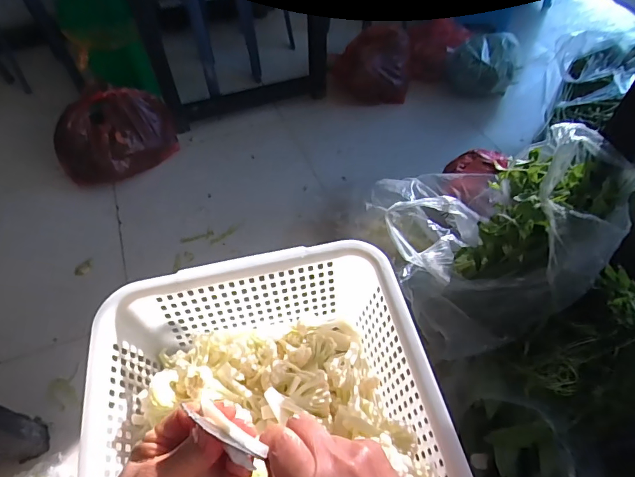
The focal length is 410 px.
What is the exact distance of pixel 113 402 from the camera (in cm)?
37.3

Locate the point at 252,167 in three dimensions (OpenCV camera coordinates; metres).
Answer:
(-0.206, -0.226, 1.299)

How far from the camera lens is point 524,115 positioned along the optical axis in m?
1.359

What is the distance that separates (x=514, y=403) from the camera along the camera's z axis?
627 millimetres

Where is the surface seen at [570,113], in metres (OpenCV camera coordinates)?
(0.776, -0.384, 1.255)

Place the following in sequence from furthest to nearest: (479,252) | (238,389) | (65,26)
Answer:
(65,26)
(479,252)
(238,389)

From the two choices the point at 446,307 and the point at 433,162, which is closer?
the point at 446,307

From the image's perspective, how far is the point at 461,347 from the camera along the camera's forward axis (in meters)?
0.746

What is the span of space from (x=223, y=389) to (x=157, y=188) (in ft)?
3.278

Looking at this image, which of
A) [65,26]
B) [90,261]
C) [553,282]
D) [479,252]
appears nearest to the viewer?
[553,282]

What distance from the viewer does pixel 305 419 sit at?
0.887ft

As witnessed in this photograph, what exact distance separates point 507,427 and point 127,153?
46.37 inches

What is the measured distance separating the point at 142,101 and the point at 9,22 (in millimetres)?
815

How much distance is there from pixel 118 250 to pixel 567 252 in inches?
41.78

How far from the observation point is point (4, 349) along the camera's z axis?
966 millimetres

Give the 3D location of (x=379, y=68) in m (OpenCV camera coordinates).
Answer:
(0.213, -0.587, 1.414)

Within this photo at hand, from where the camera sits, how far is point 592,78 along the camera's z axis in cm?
128.5

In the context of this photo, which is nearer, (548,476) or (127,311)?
(127,311)

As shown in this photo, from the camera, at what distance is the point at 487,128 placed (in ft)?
4.644

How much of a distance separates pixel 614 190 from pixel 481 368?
0.353 meters

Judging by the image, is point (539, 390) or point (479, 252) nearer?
point (539, 390)

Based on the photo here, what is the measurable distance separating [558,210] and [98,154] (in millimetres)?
1140

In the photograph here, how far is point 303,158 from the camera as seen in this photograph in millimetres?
1355
